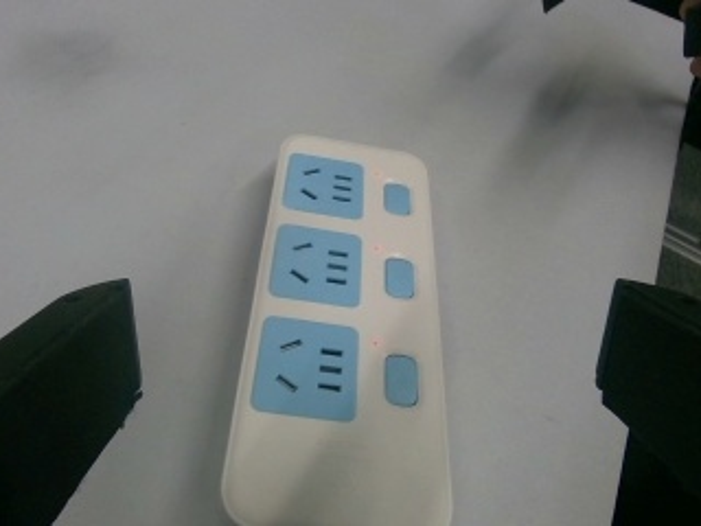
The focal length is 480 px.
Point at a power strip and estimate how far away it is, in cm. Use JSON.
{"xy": [342, 329], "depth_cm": 16.6}
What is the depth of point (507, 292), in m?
0.223
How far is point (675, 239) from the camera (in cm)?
113.1
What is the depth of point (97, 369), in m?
0.076
